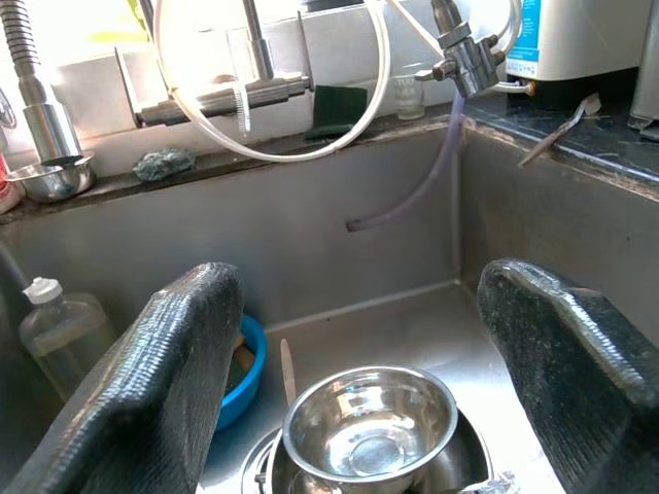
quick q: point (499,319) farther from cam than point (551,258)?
No.
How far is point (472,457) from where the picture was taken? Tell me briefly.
Depth: 13.3 inches.
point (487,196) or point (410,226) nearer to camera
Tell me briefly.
It looks like point (487,196) is nearer.
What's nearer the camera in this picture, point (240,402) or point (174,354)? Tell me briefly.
It looks like point (174,354) is nearer.
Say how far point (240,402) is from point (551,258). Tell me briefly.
roughly 12.7 inches
